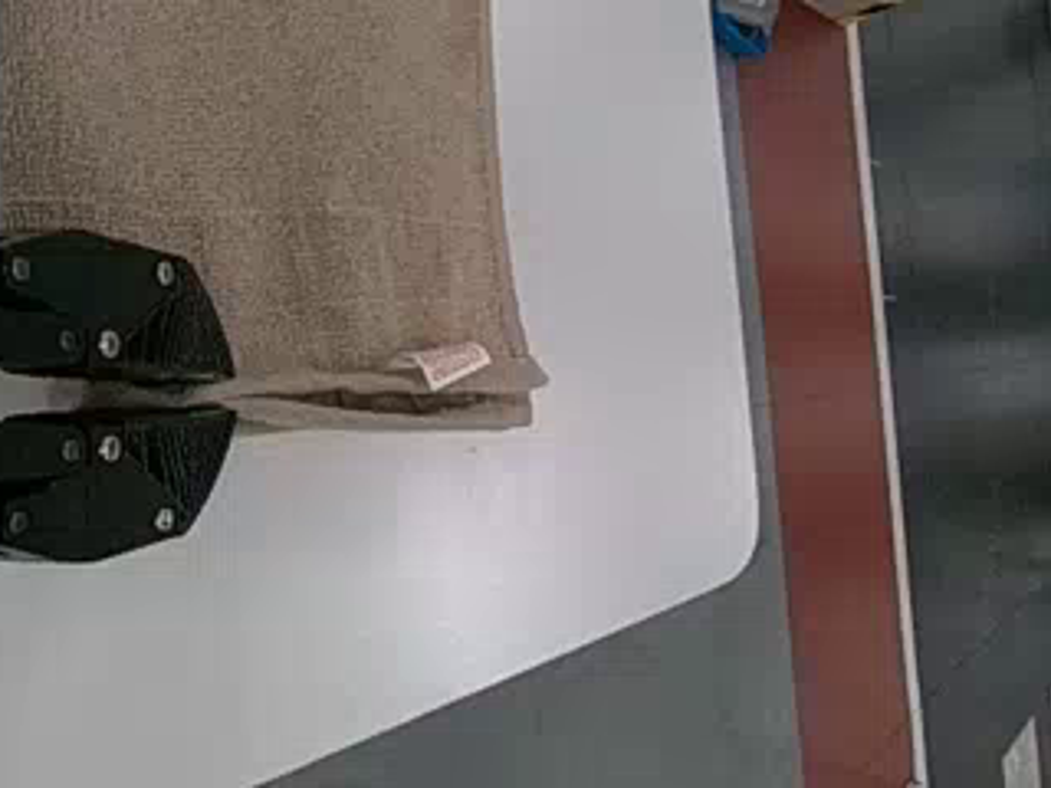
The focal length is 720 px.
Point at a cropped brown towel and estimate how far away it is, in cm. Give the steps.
Pixel: (257, 136)
Edge pixels: (8, 215), (500, 215)
Apparent size = 500 − 8 = 492 px
Actual size ≈ 17.7 cm
Depth = focal length × actual size ÷ apparent size = 720 × 17.7 ÷ 492 = 25.9 cm
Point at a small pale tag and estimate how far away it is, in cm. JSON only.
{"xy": [451, 362], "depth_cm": 27.2}
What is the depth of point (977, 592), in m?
3.226
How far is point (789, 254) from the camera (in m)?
2.225
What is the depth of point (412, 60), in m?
0.280
